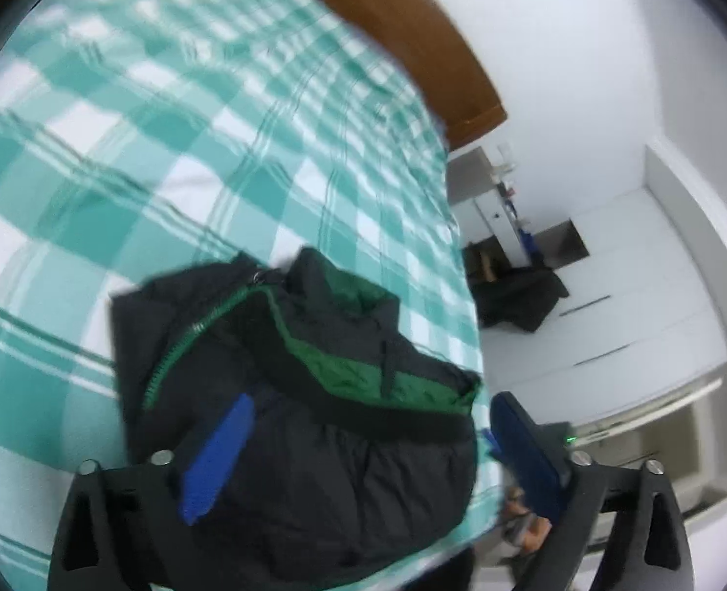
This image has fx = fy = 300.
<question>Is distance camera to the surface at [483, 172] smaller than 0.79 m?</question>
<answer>nope</answer>
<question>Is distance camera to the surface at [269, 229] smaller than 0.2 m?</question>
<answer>nope</answer>
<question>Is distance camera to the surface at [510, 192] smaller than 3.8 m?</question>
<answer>yep</answer>
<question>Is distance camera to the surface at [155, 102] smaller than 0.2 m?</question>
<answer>nope</answer>
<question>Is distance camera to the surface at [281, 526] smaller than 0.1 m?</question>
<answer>nope</answer>
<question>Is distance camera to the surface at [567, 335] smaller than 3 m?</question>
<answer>yep</answer>
